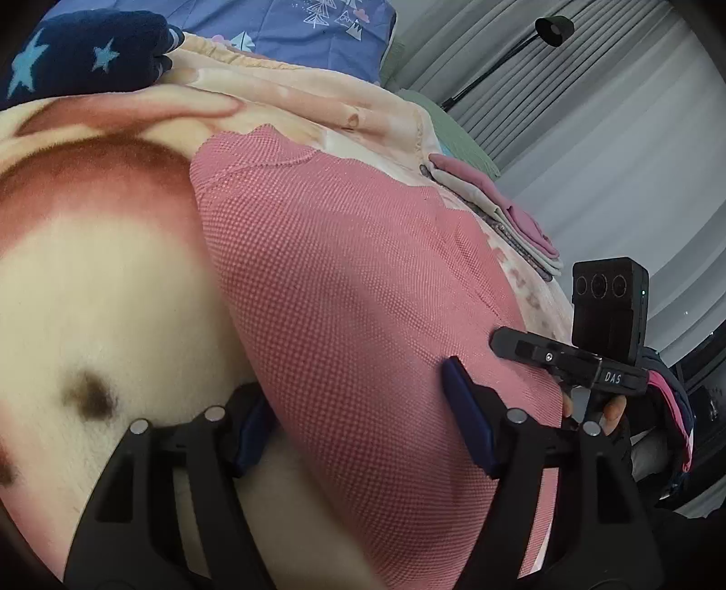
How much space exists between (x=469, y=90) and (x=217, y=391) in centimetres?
131.0

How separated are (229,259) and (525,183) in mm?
1095

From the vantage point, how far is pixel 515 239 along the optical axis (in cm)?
36.9

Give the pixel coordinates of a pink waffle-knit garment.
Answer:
(354,290)

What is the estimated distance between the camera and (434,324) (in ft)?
0.41

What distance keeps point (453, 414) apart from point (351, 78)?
598 millimetres

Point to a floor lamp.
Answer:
[549,32]

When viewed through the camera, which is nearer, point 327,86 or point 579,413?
point 579,413

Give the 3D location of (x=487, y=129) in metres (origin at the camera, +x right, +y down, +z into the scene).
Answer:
(0.501, -0.635, 0.901)

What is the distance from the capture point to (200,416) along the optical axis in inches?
2.69

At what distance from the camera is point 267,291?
0.09 m

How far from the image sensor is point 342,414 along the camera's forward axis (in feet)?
0.26

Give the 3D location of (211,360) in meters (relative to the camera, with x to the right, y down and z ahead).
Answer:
(-0.053, 0.026, 0.082)

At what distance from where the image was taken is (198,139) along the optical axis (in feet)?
0.42

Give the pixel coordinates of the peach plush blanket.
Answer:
[91,282]

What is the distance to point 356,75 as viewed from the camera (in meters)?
0.79

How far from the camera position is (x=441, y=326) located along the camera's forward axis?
129 millimetres

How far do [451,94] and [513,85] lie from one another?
1.001ft

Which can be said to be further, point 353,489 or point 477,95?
point 477,95

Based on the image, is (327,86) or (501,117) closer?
(327,86)
